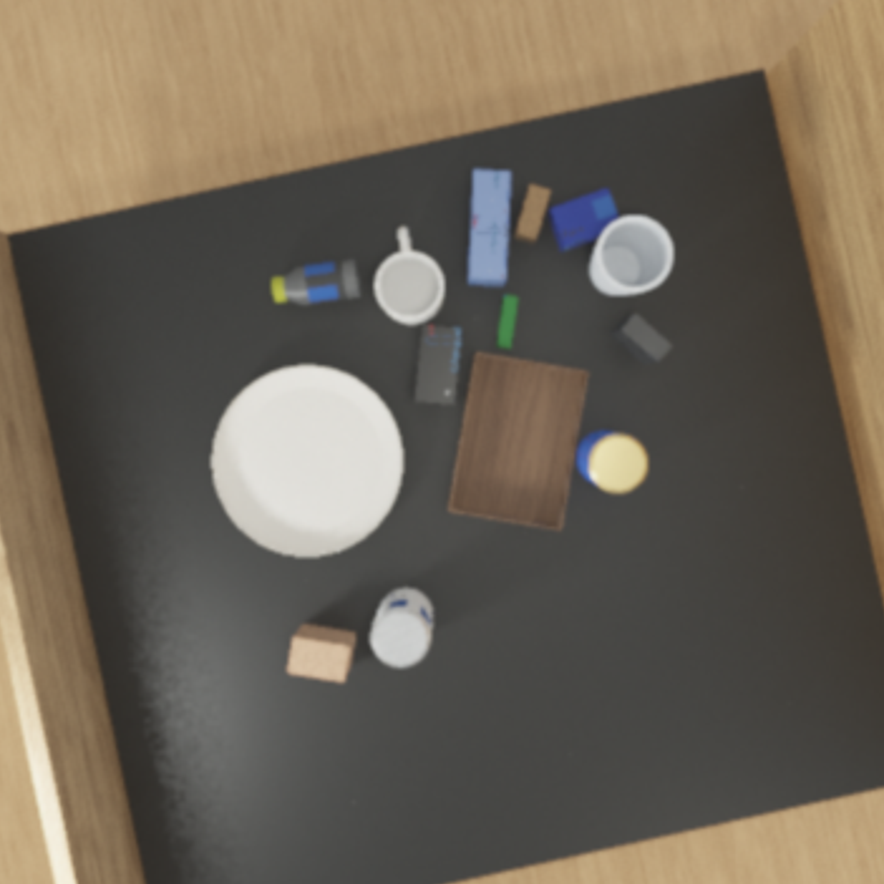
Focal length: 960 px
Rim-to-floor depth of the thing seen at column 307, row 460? 2.3 centimeters
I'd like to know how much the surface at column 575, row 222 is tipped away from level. 0 deg
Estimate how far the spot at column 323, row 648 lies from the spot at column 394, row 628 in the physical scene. 10.9 centimeters
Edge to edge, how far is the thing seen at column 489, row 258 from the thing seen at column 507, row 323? 1.3 centimeters
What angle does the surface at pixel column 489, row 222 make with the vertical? 90 deg
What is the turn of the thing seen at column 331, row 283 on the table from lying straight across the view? 8 deg
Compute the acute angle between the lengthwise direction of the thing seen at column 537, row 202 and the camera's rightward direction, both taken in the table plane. 74 deg
